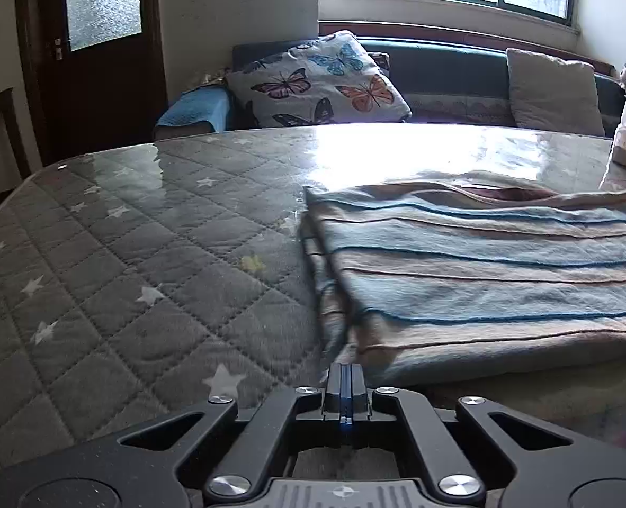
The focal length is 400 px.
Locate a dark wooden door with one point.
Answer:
(94,22)

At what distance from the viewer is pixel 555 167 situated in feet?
1.469

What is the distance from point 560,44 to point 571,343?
125.11 inches

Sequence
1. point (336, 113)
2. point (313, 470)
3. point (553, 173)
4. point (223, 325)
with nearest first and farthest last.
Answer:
point (313, 470), point (223, 325), point (553, 173), point (336, 113)

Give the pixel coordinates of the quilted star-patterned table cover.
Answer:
(94,244)

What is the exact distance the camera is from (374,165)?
0.432 meters

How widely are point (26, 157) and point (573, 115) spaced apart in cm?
307.4

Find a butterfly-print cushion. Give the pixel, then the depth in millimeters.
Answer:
(316, 82), 1424 millimeters

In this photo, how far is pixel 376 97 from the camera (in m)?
1.455

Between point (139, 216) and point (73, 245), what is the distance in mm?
71

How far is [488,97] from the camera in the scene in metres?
1.760

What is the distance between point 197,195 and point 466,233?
10.18 inches

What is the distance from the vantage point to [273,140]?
514mm

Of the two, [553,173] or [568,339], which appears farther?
[553,173]

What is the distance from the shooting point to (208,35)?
5.417 feet

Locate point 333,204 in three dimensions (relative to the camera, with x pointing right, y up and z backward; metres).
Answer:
(0.016, 0.040, -0.314)

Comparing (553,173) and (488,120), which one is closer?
(553,173)

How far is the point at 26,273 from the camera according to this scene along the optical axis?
287mm

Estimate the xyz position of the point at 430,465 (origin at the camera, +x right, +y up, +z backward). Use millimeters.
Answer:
(21, -39, -63)

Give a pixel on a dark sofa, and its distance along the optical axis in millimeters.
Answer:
(448,70), 1698 millimeters

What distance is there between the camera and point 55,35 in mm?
1676
